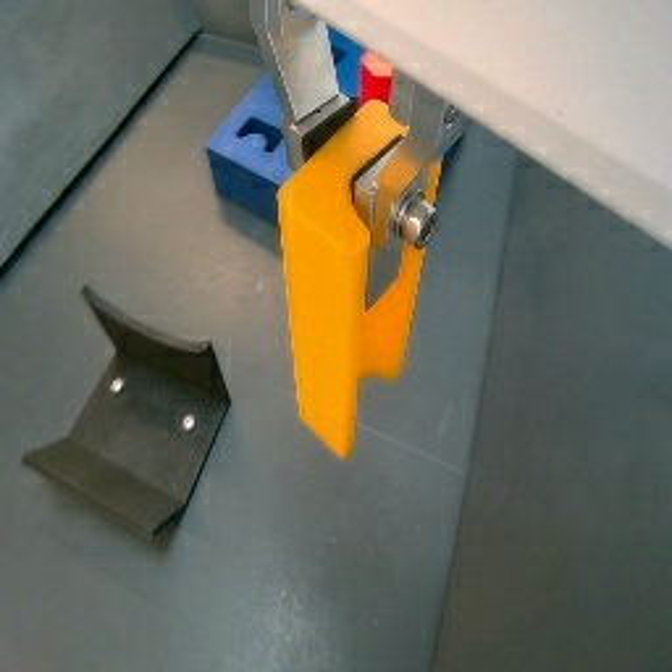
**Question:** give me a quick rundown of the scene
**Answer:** An orange angular part sits between metal gripper jaws, above a grey surface. A black bracket with flared sides is at the lower left, and a blue block with cutouts is partly hidden behind the jaws next to a small red piece. A pale panel covers the top right corner.

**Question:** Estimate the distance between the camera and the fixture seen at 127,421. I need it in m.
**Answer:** 0.355

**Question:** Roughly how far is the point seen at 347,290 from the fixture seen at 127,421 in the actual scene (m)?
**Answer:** 0.299

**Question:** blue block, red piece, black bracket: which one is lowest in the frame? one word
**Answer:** Bracket

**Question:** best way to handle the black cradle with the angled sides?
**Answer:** Leave it, looks screwed down

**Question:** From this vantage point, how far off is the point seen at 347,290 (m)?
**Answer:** 0.126

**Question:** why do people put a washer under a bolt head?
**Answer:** It spreads the clamping load and protects the surface underneath.

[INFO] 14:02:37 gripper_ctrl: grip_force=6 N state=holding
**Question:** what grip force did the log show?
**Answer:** 6 N

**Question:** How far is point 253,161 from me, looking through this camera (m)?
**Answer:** 0.432

